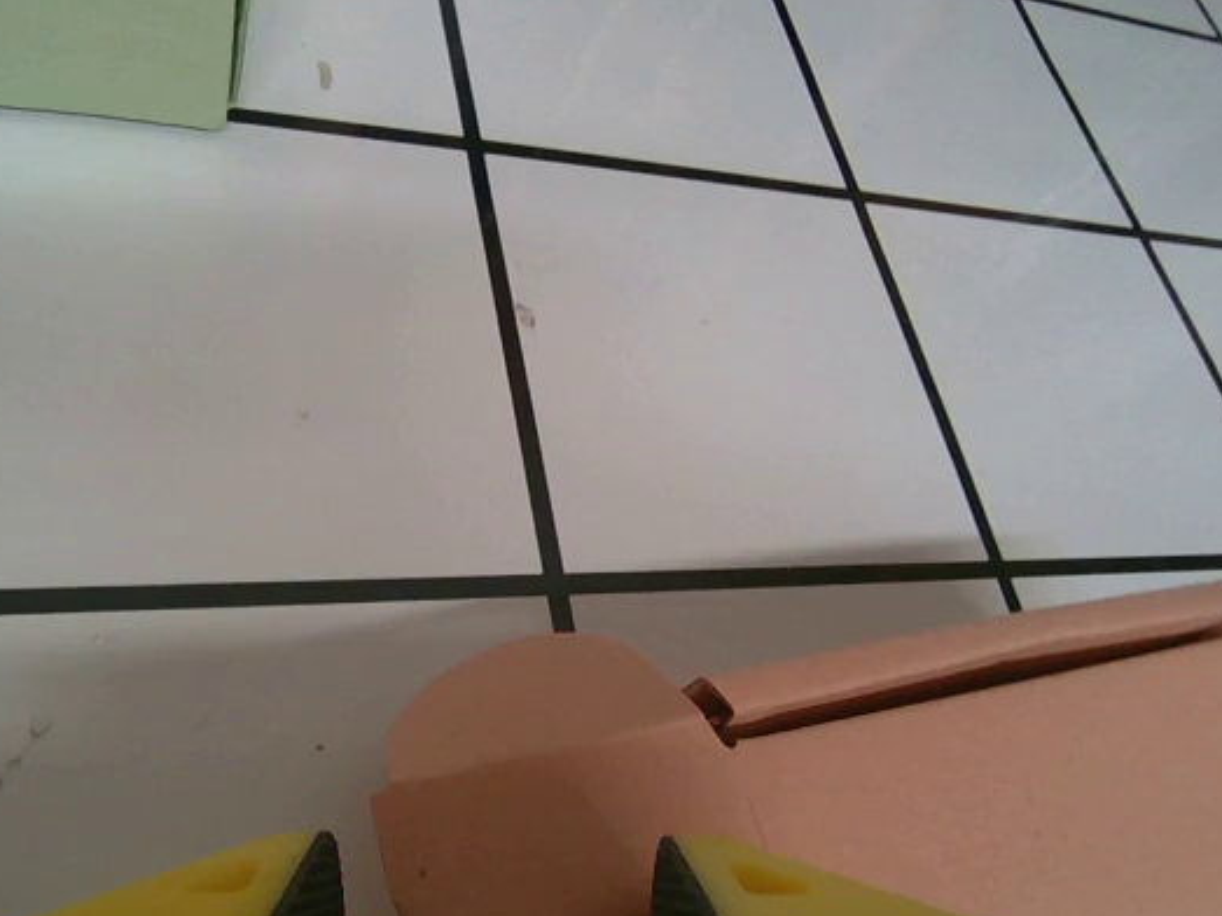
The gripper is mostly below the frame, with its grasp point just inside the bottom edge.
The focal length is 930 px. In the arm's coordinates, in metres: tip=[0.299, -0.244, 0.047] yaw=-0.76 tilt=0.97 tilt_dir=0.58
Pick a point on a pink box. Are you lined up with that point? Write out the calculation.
Pink box: pixel (956, 769)
Where the gripper would land, going straight down: (496, 877)
Gap right in the picture ≈ 0.059 m
Gap up in the picture ≈ 0.015 m
Picture right, in the arm's axes = (cos(yaw), sin(yaw)) = (cos(-0.76), sin(-0.76)) = (0.725, -0.689)
Picture up, in the arm's axes = (-sin(yaw), cos(yaw)) = (0.689, 0.725)
Move = gap right × picture right + gap up × picture up = 0.059 × (0.725, -0.689) + 0.015 × (0.689, 0.725) = (0.053, -0.030) m
New position = tip + move = (0.299, -0.244) + (0.053, -0.030) = (0.352, -0.274) m
Distance to move = √(0.053² + (-0.030)²) = 0.061 m
Lined up (within 0.02 m)? 0.061 ≥ 0.02, so no
